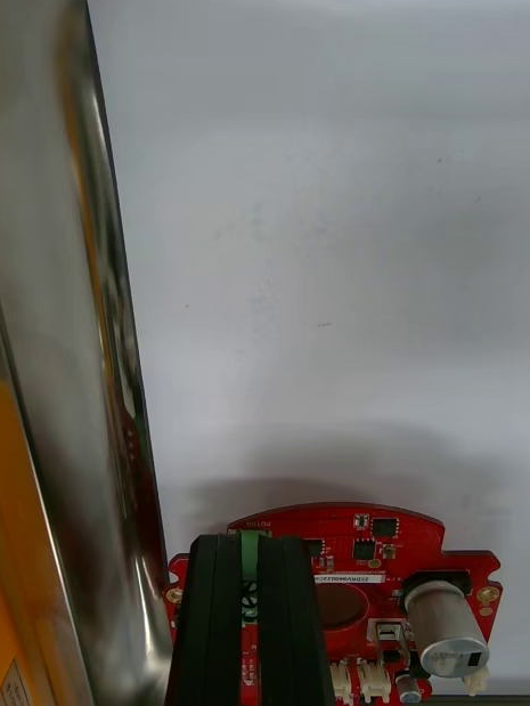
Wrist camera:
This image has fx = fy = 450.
[request] Camera distance of point (210, 242)? [mm]
[reply] I'd estimate 100 mm.
[request] camera to the round red circuit board near (366, 554) distance pls
[mm]
[reply] Close to 122 mm.
[request] Please estimate how far the round red circuit board near (366, 554) lies from point (119, 463). [mm]
[reply] 70 mm or so.
